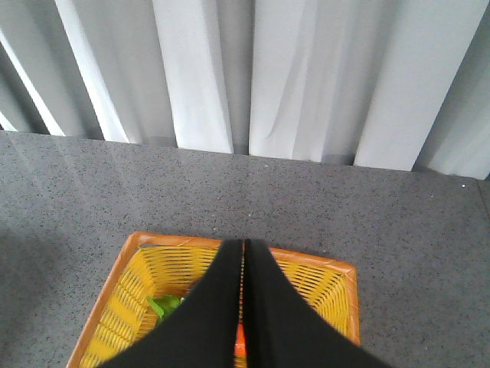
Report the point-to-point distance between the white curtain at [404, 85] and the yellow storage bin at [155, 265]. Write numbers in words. four hundred five millimetres
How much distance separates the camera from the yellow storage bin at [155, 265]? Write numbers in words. four hundred eighty-eight millimetres
